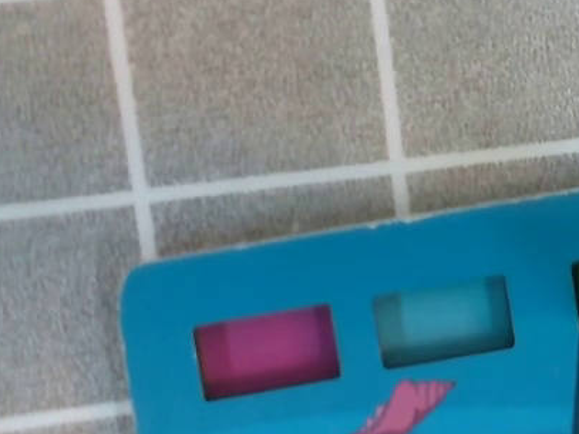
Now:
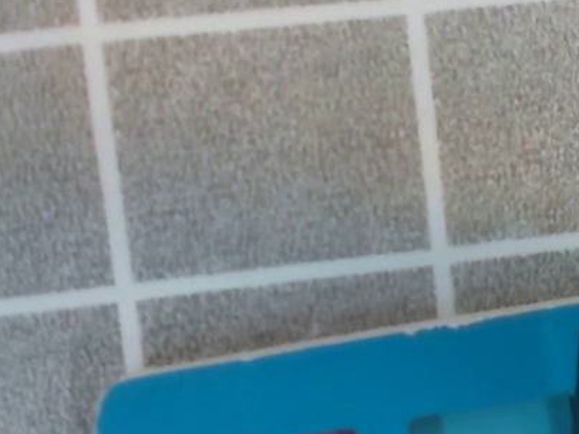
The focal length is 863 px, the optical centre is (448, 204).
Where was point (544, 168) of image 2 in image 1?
[481, 94]
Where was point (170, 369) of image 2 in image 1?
[178, 256]
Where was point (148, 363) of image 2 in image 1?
[160, 254]
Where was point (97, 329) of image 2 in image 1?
[118, 226]
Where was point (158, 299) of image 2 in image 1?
[167, 202]
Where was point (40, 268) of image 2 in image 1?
[70, 176]
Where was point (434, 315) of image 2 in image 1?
[393, 214]
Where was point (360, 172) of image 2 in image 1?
[331, 98]
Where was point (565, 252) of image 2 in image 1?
[499, 163]
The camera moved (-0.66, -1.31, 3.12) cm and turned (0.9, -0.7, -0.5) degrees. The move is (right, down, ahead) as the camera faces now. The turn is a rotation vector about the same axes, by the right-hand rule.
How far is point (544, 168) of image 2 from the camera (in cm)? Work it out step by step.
Match in image 1: (481, 94)
Lens distortion: small
With the camera's turn undone = (481, 94) rotated by (-0.9, 0.7, 0.5) degrees = (492, 108)
Shift in y = 108 - 168 = -60 px
Pixels from centre = 108 - 204 = -96 px
Depth = (focal length · move down - pixels from centre · move ahead) / shift = (863 · (-1.31) - (-96) · 3.12) / (-60) = (-1130.53 - (-299.52)) / (-60) = -831.01 / (-60) = 13.9 cm
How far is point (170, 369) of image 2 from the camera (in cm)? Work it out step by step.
Match in image 1: (178, 256)
Lens distortion: small
With the camera's turn undone = (178, 256) rotated by (-0.9, 0.7, 0.5) degrees = (189, 267)
Shift in y = 267 - 369 = -102 px
Pixels from centre = 267 - 204 = 63 px
Depth = (focal length · move down - pixels from centre · move ahead) / shift = (863 · (-1.31) - 63 · 3.12) / (-102) = (-1130.53 - 196.56) / (-102) = -1327.09 / (-102) = 13.0 cm
